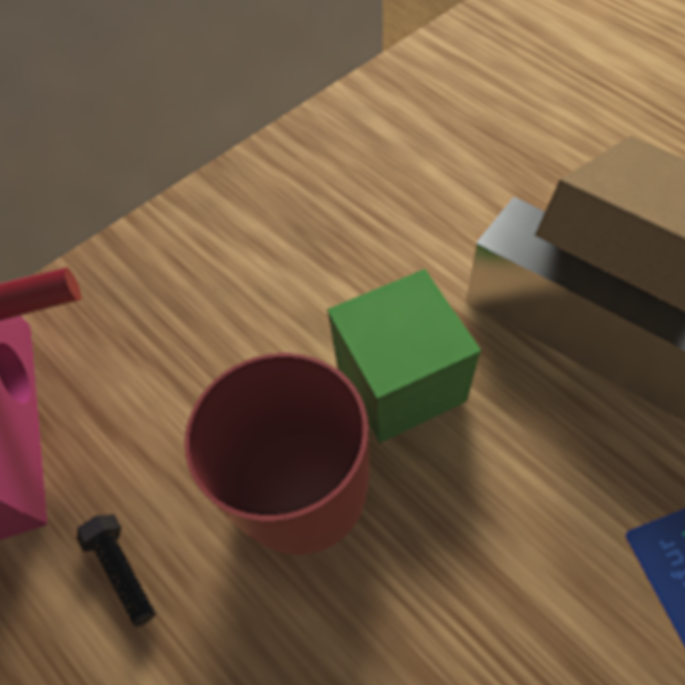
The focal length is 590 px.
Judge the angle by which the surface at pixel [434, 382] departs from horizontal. roughly 89 deg
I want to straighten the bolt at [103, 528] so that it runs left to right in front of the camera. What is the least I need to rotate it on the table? roughly 56 deg
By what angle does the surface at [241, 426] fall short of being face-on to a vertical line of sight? roughly 87 deg
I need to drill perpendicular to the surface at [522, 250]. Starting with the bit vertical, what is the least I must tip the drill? roughly 0 deg
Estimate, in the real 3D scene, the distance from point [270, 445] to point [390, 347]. roughly 3 inches
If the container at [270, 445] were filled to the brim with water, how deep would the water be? roughly 3 inches
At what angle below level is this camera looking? roughly 58 deg
